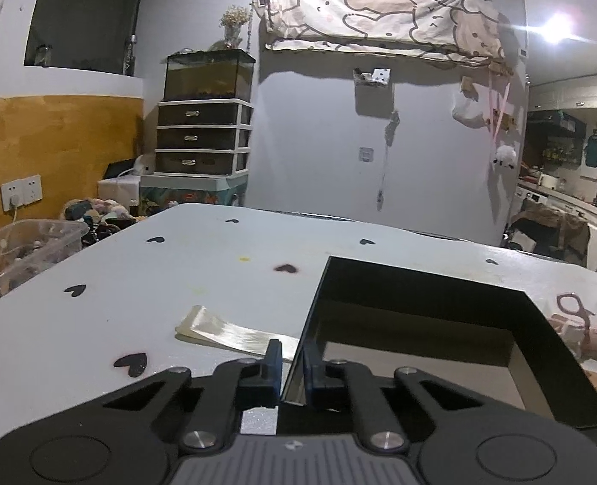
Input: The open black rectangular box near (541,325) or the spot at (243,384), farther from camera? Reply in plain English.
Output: Comparing how far the open black rectangular box near (541,325) and the spot at (243,384) are from the camera, the farther is the open black rectangular box near (541,325).
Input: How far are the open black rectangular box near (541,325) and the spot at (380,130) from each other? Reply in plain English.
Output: The open black rectangular box near (541,325) and the spot at (380,130) are 43.1 in apart.
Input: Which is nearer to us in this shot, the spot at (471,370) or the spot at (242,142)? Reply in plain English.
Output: Between the spot at (471,370) and the spot at (242,142), the one more in the foreground is the spot at (471,370).
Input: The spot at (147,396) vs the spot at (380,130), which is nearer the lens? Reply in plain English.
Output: Between the spot at (380,130) and the spot at (147,396), the nearer to the camera turns out to be the spot at (147,396).
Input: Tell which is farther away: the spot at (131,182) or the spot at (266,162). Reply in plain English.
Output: Between the spot at (131,182) and the spot at (266,162), the more distant from the lens is the spot at (266,162).
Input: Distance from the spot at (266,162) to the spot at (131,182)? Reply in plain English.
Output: In the real scene, the spot at (131,182) and the spot at (266,162) are separated by 21.5 in, point to point.
